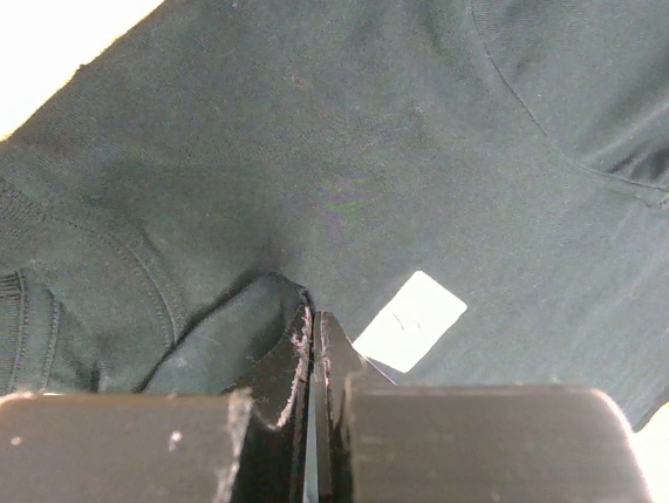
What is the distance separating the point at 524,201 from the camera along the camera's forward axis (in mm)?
222

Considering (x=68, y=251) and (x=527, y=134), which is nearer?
(x=68, y=251)

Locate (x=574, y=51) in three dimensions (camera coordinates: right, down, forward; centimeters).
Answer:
(9.7, -8.1, 18.8)

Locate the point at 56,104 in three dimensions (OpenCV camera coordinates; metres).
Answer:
(-0.072, -0.038, 0.117)

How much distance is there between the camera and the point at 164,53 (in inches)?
4.88

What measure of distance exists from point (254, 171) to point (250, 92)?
2.6 centimetres

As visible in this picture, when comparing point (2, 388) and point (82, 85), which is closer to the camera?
point (82, 85)

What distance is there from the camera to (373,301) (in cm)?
21.0

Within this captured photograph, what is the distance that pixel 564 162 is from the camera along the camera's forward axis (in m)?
0.22

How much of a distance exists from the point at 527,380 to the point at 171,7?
12.45 inches

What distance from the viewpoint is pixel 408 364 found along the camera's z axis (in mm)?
249

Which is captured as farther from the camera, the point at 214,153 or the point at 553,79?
the point at 553,79

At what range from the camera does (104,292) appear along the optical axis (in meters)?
0.15

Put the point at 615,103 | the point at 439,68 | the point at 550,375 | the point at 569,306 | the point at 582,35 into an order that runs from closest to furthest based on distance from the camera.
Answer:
1. the point at 439,68
2. the point at 582,35
3. the point at 615,103
4. the point at 569,306
5. the point at 550,375

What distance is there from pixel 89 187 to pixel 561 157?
200 millimetres

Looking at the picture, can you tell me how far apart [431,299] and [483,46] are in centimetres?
11.6

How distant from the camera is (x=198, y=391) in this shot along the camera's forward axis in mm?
181

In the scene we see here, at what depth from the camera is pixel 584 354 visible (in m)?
0.35

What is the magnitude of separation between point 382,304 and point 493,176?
0.07 m

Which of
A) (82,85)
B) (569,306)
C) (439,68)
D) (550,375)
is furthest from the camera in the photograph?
(550,375)

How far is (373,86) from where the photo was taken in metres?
0.16

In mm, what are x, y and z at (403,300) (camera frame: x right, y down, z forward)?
(33, 24, 220)

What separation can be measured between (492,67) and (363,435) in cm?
17.3
